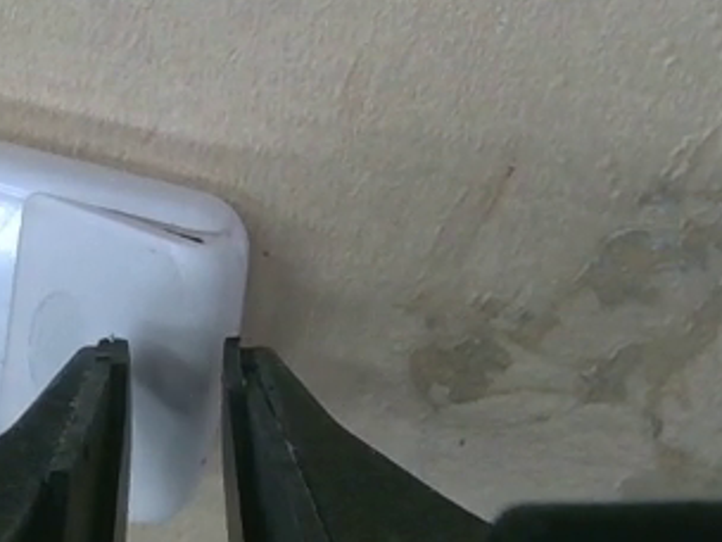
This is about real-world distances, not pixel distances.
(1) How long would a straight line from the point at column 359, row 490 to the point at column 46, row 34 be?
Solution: approx 0.105 metres
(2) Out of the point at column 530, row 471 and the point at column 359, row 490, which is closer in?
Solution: I'd say the point at column 359, row 490.
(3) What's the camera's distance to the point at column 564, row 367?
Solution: Its depth is about 0.173 metres.
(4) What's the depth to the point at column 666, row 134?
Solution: 0.160 metres from the camera.
